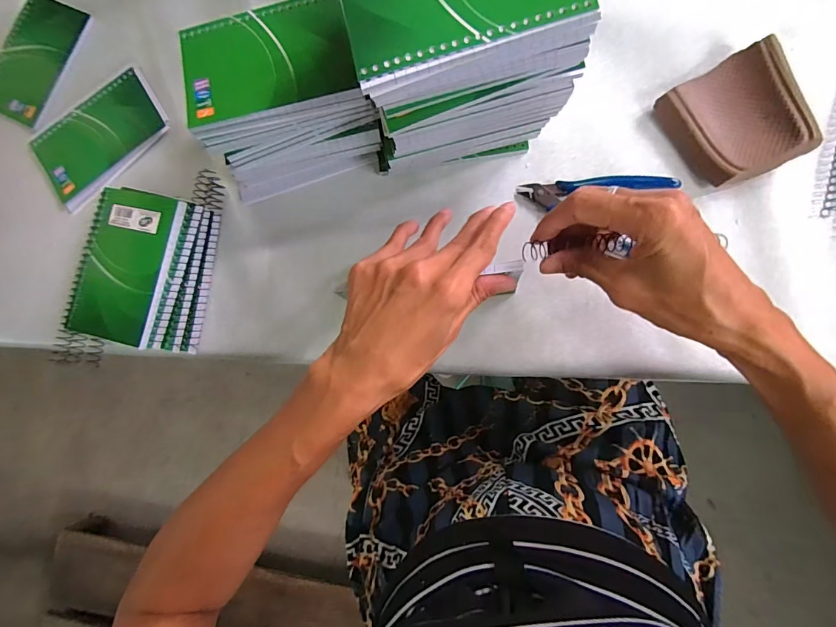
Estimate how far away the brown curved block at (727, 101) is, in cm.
31.9
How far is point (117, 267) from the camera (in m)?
0.361
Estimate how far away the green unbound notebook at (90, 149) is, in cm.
40.7
